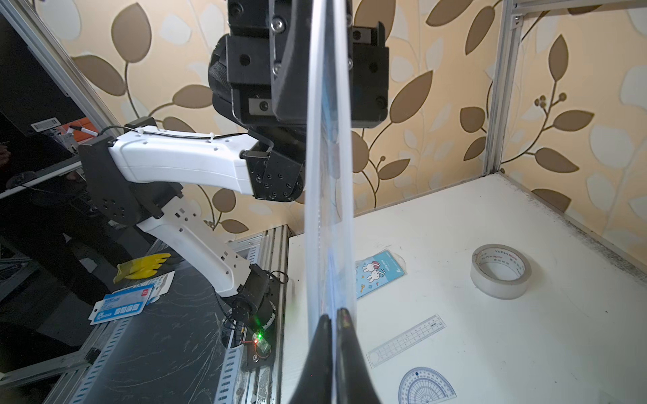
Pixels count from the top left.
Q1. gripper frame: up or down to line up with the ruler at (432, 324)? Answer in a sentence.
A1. It's down.

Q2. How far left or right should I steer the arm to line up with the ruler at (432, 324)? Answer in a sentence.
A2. It's 19.8 cm to the right.

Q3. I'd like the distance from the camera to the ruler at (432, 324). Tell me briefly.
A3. 44.0 cm, roughly.

